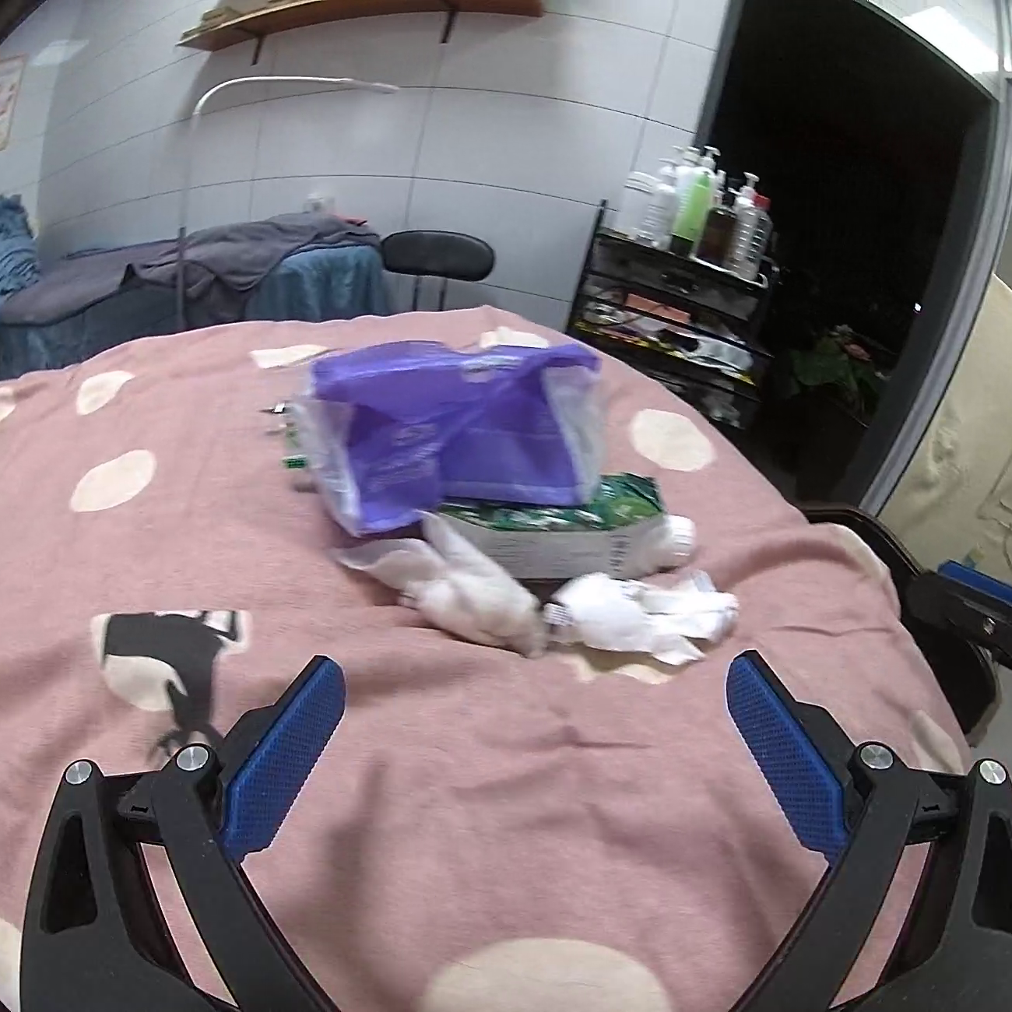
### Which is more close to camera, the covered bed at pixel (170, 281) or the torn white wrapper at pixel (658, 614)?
torn white wrapper

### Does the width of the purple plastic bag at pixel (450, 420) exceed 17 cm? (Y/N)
N

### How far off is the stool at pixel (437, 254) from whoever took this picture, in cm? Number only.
110.8

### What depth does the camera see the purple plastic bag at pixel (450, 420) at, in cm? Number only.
20.9

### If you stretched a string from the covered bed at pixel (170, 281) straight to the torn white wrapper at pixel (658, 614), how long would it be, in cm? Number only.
95.1

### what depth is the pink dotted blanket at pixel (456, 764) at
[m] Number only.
0.133

